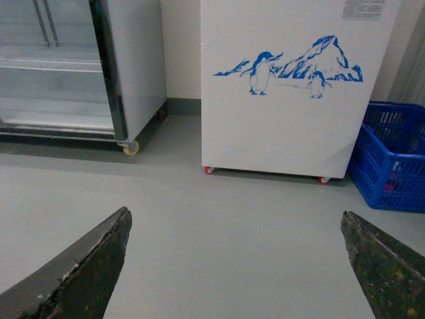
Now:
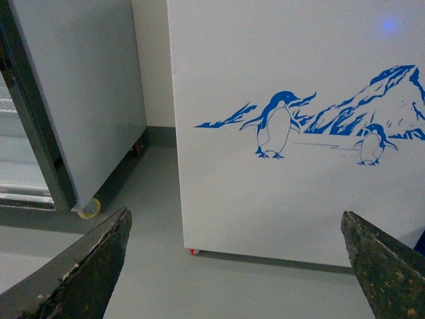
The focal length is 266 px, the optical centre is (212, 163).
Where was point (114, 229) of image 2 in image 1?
on the gripper
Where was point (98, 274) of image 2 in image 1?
on the gripper
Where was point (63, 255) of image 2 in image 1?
on the gripper
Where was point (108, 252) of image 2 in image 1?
on the gripper
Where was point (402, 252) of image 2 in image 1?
on the gripper
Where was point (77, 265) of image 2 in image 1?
on the gripper
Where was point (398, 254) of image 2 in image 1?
on the gripper
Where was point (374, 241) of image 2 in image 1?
on the gripper
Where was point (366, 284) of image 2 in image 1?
on the gripper
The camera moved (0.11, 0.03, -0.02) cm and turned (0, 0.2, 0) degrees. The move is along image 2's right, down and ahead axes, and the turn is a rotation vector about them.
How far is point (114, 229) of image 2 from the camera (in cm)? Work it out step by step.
Same point in image 1: it moves with the camera, so can't triangulate
Estimated depth ≈ 8.5 cm
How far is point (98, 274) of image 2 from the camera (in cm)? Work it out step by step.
Same point in image 1: it moves with the camera, so can't triangulate
Estimated depth ≈ 7.7 cm
